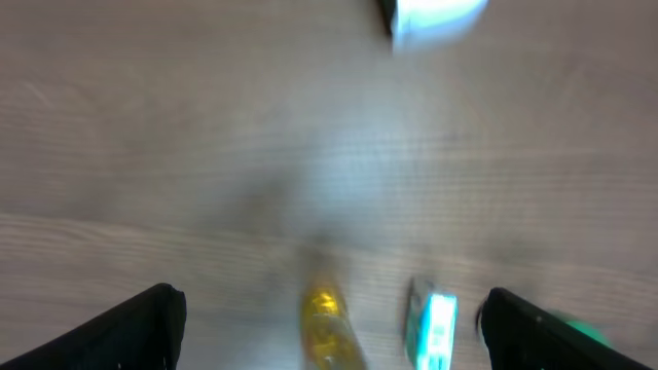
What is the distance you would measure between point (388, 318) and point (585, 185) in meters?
0.249

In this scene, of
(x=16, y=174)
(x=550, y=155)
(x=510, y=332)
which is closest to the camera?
(x=510, y=332)

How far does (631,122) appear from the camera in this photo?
0.353 metres

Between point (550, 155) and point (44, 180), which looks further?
point (550, 155)

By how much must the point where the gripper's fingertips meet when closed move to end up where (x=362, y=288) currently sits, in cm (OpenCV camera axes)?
(3.3, 6.7, 23.2)

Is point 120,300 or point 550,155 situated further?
point 550,155

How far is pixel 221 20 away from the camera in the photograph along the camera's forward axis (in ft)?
1.049

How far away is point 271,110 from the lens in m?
0.322

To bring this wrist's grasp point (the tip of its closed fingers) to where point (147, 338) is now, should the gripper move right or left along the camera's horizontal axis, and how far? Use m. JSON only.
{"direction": "left", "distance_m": 0.044}

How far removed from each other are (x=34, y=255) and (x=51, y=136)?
110 mm

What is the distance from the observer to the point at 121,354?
0.072m

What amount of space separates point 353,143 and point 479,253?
6.69 inches

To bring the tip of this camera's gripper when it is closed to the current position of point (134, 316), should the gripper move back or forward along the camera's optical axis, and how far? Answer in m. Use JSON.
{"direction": "back", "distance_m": 0.020}

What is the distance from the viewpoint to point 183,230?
314 millimetres

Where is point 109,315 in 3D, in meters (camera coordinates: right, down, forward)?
(-0.048, 0.028, 0.072)

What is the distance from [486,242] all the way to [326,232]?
0.537 ft

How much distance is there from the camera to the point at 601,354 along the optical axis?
0.060 m

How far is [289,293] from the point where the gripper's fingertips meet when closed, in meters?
0.239

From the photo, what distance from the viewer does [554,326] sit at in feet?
0.229

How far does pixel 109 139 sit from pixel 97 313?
0.163m

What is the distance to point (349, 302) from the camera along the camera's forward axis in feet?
1.068

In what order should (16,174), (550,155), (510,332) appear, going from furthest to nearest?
(550,155) > (16,174) > (510,332)

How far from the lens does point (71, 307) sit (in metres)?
0.304

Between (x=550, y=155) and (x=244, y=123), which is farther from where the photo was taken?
(x=550, y=155)

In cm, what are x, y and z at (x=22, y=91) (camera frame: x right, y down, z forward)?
(-28.2, -8.6, 30.4)

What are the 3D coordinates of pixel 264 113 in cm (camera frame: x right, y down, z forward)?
(-6.3, -6.9, 32.2)

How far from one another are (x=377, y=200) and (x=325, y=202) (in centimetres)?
5.2
